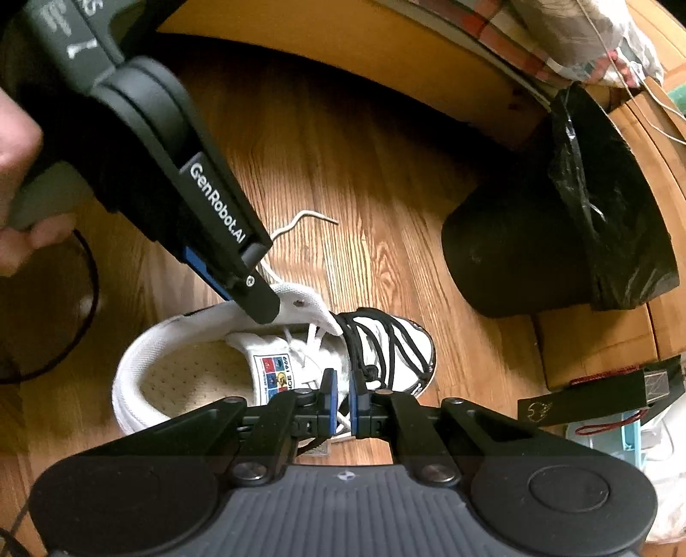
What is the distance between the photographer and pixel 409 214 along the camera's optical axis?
1.484 feet

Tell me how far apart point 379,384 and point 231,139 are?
12.66 inches

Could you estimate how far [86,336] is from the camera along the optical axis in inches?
7.92

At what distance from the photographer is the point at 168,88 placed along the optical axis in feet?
0.21

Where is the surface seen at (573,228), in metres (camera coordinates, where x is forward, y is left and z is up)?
(0.267, -0.244, 0.079)

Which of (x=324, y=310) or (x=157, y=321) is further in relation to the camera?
(x=157, y=321)

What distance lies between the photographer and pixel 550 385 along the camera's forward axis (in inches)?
20.45

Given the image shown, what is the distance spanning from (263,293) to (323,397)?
8.2 centimetres

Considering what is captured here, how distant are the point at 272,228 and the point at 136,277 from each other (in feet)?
0.49

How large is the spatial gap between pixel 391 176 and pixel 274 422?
1.494 feet

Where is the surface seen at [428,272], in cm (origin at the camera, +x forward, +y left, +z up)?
(43.2, -12.0, 4.3)

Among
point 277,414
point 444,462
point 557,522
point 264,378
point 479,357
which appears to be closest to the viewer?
point 557,522

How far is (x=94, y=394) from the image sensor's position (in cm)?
19.2

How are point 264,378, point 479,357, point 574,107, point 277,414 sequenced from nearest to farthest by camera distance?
point 277,414 < point 264,378 < point 574,107 < point 479,357

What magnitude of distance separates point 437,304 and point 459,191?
0.28 meters

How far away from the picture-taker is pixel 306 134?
1.311 ft

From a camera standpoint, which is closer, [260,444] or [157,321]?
[260,444]

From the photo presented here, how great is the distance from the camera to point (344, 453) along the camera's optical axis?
0.943 feet

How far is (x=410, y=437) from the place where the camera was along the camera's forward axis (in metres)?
0.07

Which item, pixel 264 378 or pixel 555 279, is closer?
pixel 264 378

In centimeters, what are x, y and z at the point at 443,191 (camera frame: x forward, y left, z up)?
(52.8, -18.1, 20.0)

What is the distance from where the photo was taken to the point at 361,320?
0.850 feet

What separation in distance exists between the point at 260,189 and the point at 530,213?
31.1 centimetres
